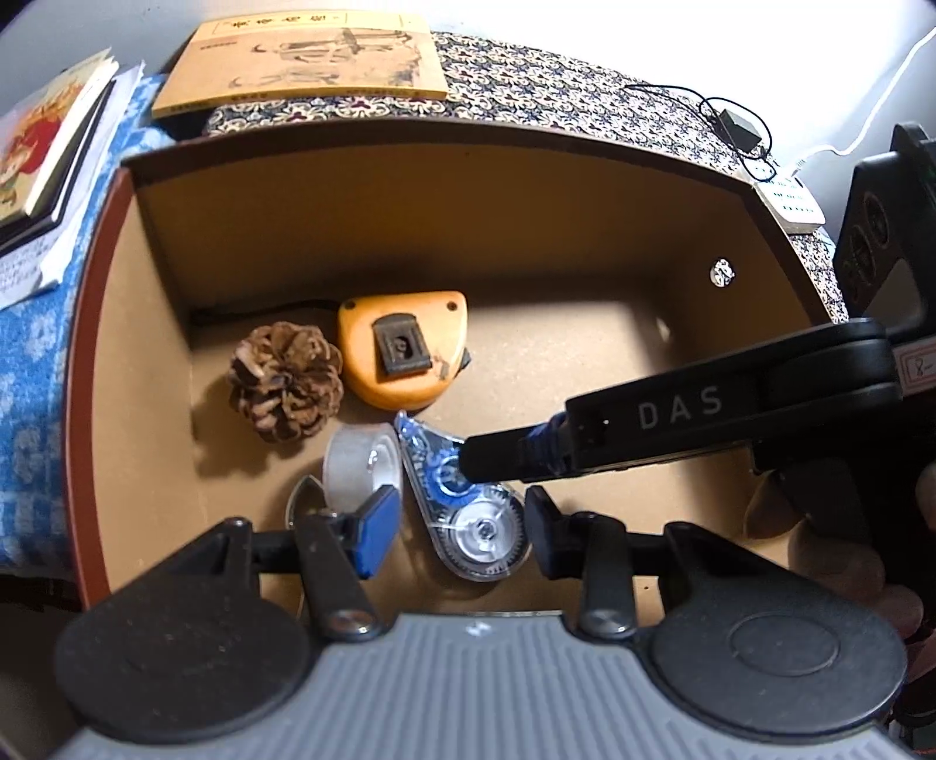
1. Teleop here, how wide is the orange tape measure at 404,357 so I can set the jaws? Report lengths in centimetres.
about 6 cm
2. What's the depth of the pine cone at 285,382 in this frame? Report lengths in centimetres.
about 16 cm
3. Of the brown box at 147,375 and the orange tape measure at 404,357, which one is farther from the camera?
the orange tape measure
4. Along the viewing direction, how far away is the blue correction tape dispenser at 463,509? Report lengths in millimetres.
about 187 mm
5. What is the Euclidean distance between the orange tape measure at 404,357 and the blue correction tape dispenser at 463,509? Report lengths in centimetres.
about 7 cm
